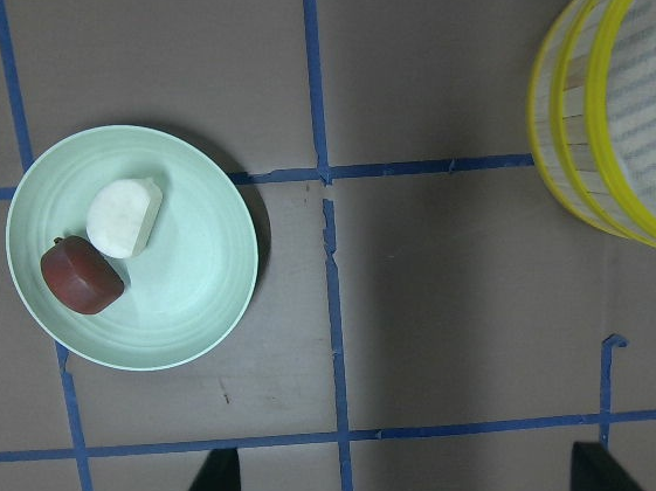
Question: Is the gripper going to be short of the green plate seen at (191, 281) even after moving 0.44 m in the direction it points? Write 1 for yes and 0 for no.
Answer: 0

Question: Based on the hand-eye camera, up or down to aim at the green plate?
Answer: Up.

Question: Is the green plate leftward or rightward of the gripper?
Answer: Left.

